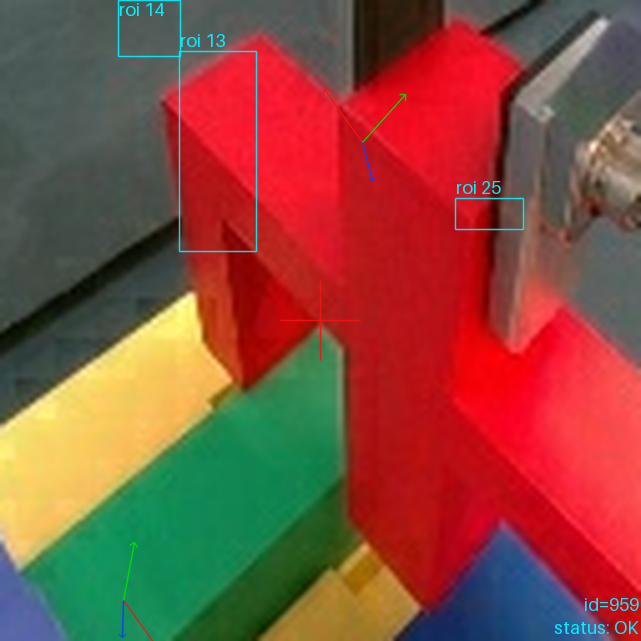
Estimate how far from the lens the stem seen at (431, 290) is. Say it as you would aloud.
Fourteen centimetres.
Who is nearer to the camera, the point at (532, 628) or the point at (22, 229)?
The point at (532, 628).
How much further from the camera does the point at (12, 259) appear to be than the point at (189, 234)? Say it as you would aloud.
Fourteen centimetres.
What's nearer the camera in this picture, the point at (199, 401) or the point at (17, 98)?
The point at (199, 401).
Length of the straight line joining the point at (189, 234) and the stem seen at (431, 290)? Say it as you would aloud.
Nine centimetres.
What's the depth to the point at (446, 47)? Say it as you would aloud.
Fourteen centimetres.
